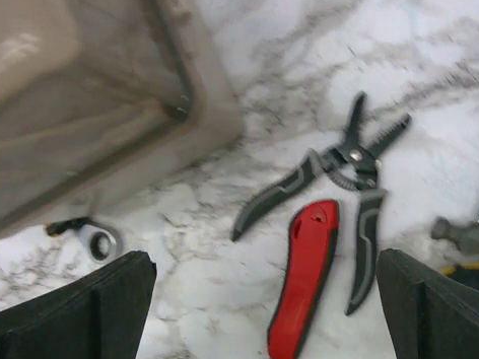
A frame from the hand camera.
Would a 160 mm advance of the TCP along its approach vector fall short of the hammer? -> no
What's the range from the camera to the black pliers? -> 316 mm
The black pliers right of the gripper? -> yes
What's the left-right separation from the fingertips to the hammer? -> right 144 mm
